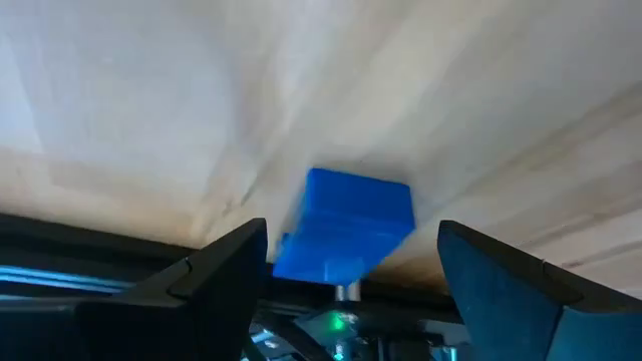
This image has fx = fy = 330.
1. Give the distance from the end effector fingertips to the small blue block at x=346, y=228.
around 0.5 inches
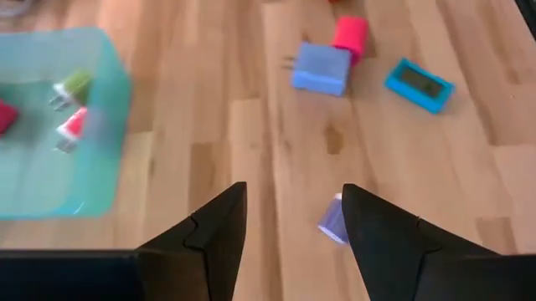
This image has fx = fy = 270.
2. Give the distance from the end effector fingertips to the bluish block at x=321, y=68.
around 8.2 inches
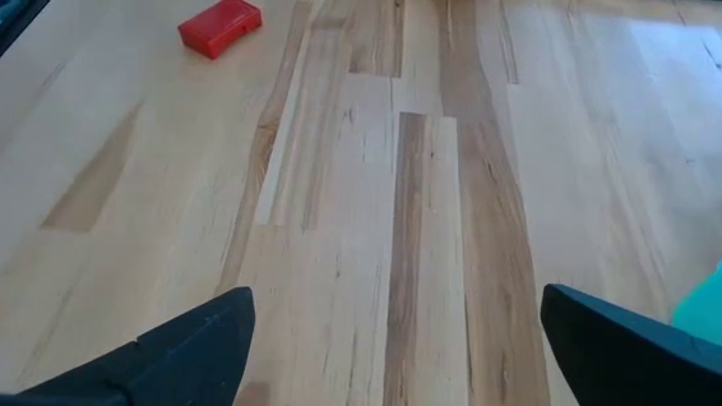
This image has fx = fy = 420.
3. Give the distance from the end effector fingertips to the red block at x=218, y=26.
around 12.6 inches
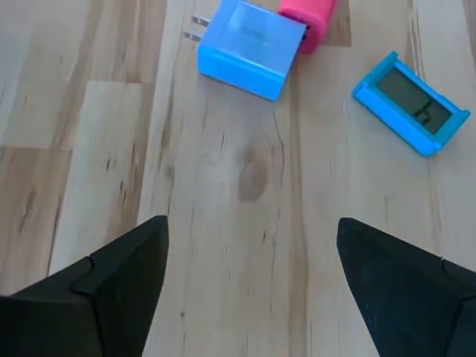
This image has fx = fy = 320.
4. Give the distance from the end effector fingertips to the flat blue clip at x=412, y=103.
around 6.2 inches
